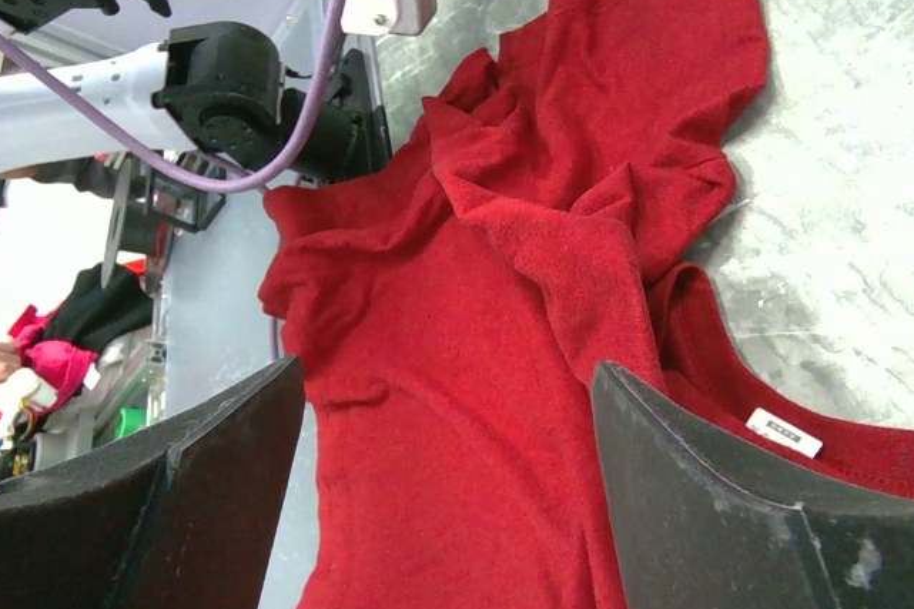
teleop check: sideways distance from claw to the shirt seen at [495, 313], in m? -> Right by 0.020 metres
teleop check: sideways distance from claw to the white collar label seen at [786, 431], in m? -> Right by 0.120 metres
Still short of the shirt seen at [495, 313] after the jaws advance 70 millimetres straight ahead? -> Yes
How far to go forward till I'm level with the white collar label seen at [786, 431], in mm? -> Approx. 24 millimetres
